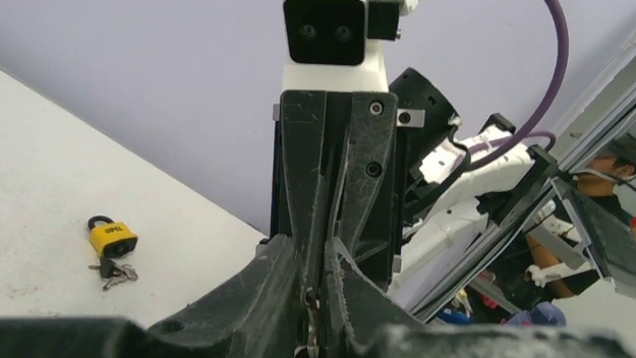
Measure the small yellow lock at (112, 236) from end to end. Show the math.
Real span: about 5.6 cm
Edges: (90, 236), (137, 236)
Apparent span = 137 - 90 = 47 px
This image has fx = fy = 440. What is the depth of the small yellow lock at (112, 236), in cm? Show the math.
Distance = focal length * real span / apparent span = 440 * 5.6 / 47 = 52.4 cm
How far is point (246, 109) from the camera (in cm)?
77.9
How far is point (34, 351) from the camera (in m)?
0.033
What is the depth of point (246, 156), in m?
0.813
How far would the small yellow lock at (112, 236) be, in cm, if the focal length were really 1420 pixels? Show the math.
Distance = focal length * real span / apparent span = 1420 * 5.6 / 47 = 169.2 cm
